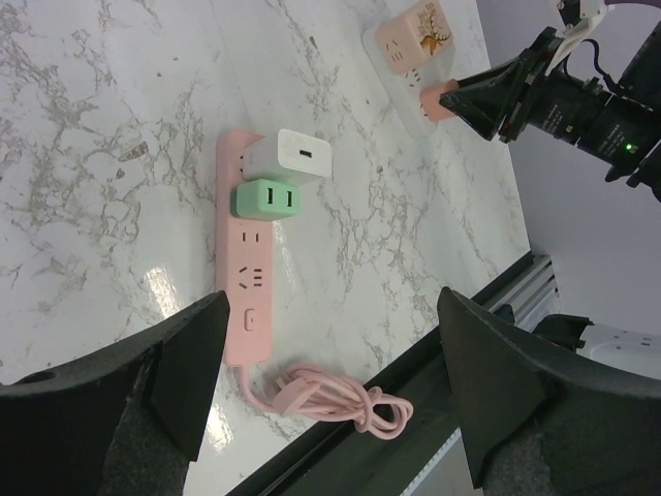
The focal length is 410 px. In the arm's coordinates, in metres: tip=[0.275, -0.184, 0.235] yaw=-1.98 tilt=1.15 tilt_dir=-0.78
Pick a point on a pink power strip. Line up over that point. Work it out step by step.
Pink power strip: pixel (248, 279)
Spot straight below the gripper: (156, 303)
Error right in the picture ~ 0.066 m
Error up in the picture ~ 0.021 m
Picture right, in the arm's axes = (cos(yaw), sin(yaw)) = (cos(-1.98), sin(-1.98)) = (-0.398, -0.917)
Picture up, in the arm's axes = (-sin(yaw), cos(yaw)) = (0.917, -0.398)
Move = error right * picture right + error up * picture up = 0.066 * (-0.398, -0.917) + 0.021 * (0.917, -0.398) = (-0.007, -0.069) m
New position = tip + move = (0.275, -0.184) + (-0.007, -0.069) = (0.268, -0.253) m
Length of the move = sqrt((-0.007)**2 + (-0.069)**2) = 0.069 m
Lined up already (within 0.02 m)? 0.069 >= 0.02, so no
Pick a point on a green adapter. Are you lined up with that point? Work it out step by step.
Green adapter: pixel (270, 198)
Spot straight below the gripper: (156, 303)
Error right in the picture ~ 0.059 m
Error up in the picture ~ 0.080 m
Picture right, in the arm's axes = (cos(yaw), sin(yaw)) = (cos(-1.98), sin(-1.98)) = (-0.398, -0.917)
Picture up, in the arm's axes = (-sin(yaw), cos(yaw)) = (0.917, -0.398)
Move = error right * picture right + error up * picture up = 0.059 * (-0.398, -0.917) + 0.080 * (0.917, -0.398) = (0.050, -0.086) m
New position = tip + move = (0.275, -0.184) + (0.050, -0.086) = (0.325, -0.270) m
Length of the move = sqrt(0.050**2 + (-0.086)**2) = 0.099 m
Lined up (within 0.02 m)? 0.099 >= 0.02, so no
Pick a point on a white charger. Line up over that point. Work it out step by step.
White charger: pixel (294, 156)
Spot straight below the gripper: (156, 303)
Error right in the picture ~ 0.073 m
Error up in the picture ~ 0.114 m
Picture right, in the arm's axes = (cos(yaw), sin(yaw)) = (cos(-1.98), sin(-1.98)) = (-0.398, -0.917)
Picture up, in the arm's axes = (-sin(yaw), cos(yaw)) = (0.917, -0.398)
Move = error right * picture right + error up * picture up = 0.073 * (-0.398, -0.917) + 0.114 * (0.917, -0.398) = (0.075, -0.112) m
New position = tip + move = (0.275, -0.184) + (0.075, -0.112) = (0.350, -0.296) m
Length of the move = sqrt(0.075**2 + (-0.112)**2) = 0.135 m
Lined up already (within 0.02 m)? 0.135 >= 0.02, so no
